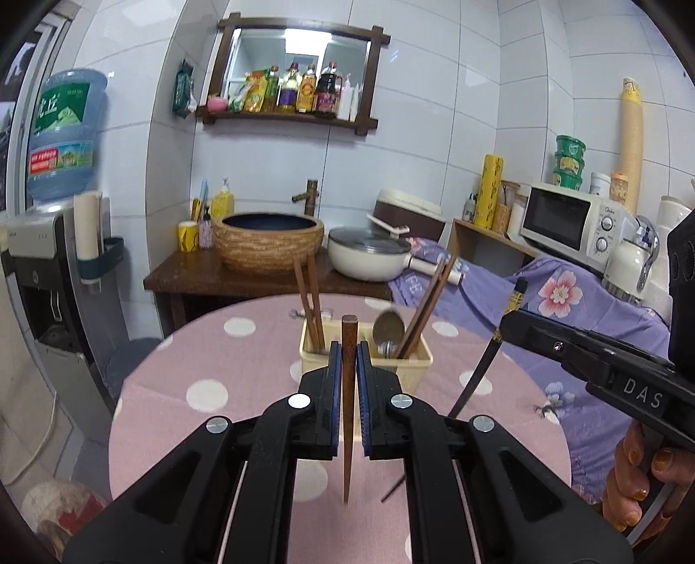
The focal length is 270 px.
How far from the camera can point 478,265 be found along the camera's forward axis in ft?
4.364

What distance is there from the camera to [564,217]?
0.736m

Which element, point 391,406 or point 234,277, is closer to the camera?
point 391,406

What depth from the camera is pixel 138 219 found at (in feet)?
2.070

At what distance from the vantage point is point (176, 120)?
68.1cm

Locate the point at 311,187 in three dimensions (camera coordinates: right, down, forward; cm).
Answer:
(-14.4, -36.8, 101.4)

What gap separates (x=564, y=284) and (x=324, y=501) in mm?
862

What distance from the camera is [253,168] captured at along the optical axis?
1015mm

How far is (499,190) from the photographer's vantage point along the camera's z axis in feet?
3.525

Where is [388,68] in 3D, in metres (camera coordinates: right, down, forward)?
(0.188, -0.971, 0.931)

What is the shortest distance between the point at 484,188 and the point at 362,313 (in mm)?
906

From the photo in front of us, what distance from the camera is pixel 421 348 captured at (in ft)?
0.986

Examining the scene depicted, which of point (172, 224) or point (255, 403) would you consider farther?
point (172, 224)

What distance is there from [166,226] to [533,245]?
4.689 ft

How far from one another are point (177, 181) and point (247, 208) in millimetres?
340

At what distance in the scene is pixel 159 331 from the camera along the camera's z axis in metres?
0.785

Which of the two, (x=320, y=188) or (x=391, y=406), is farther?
(x=320, y=188)

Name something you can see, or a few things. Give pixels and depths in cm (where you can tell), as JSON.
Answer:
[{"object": "spoon", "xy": [388, 326], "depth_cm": 29.8}, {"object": "holder", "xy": [412, 372], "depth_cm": 27.0}, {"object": "brown wooden chopstick", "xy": [348, 404]}, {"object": "pink polka-dot cloth", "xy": [209, 391], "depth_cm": 35.6}]
